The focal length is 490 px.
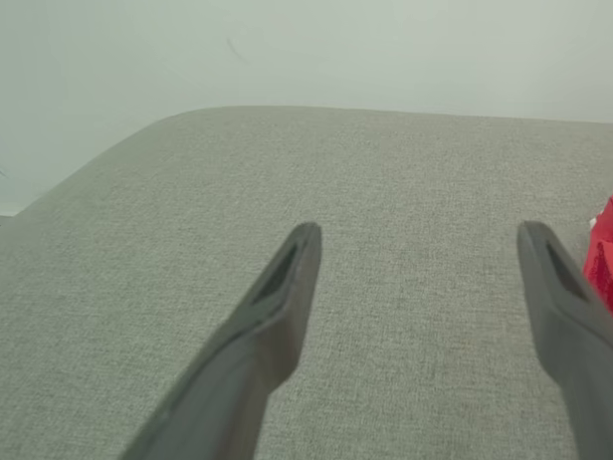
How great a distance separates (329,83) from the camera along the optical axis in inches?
26.52

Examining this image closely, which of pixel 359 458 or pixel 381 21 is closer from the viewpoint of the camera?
pixel 359 458

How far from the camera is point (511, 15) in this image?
22.04 inches

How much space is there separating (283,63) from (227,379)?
653 millimetres

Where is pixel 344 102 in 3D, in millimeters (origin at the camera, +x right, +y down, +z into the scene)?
(55, -181, 681)

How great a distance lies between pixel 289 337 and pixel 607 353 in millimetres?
53

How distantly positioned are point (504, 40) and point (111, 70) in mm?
552

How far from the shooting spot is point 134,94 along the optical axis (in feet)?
2.507

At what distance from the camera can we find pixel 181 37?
0.698 metres

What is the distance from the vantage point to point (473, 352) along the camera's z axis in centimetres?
22.0

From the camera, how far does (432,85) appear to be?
634 mm

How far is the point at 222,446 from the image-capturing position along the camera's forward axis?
0.227 ft

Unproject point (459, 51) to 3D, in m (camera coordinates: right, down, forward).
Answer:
(0.197, -0.235, 0.601)

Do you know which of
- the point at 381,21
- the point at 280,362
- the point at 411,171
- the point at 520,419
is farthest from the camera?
the point at 381,21

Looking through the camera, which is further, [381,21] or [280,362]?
[381,21]

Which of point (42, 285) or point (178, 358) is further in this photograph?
point (42, 285)

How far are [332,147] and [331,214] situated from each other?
0.111m

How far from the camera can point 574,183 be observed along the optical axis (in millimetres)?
318

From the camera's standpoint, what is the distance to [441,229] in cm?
29.4

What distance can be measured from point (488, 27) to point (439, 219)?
1.308ft

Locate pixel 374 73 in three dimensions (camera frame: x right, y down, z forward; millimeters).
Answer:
(92, -214, 649)

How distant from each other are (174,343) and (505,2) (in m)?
0.546

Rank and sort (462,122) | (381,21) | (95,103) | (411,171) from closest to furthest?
(411,171) < (462,122) < (381,21) < (95,103)
